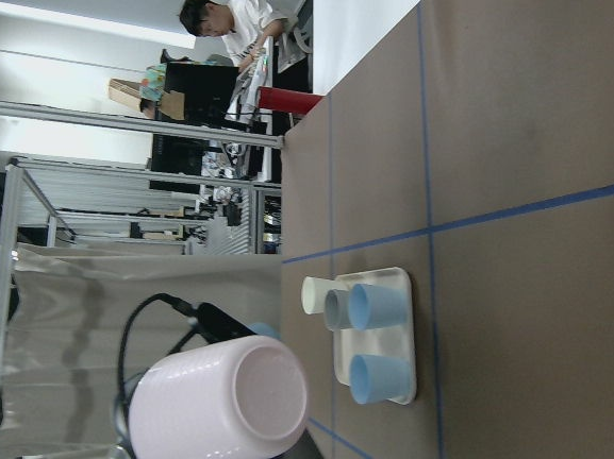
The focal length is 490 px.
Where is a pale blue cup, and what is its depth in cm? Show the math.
Pixel: (379, 378)
Endpoints: (350, 379), (410, 379)
Span in pixels = 410 - 350 = 60 px
Physical span ≈ 9.6 cm
Distance from the camera = focal length * physical span / span in pixels = 490 * 9.6 / 60 = 78.4 cm
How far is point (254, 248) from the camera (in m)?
2.121
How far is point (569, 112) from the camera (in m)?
0.535
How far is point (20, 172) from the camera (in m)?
1.925
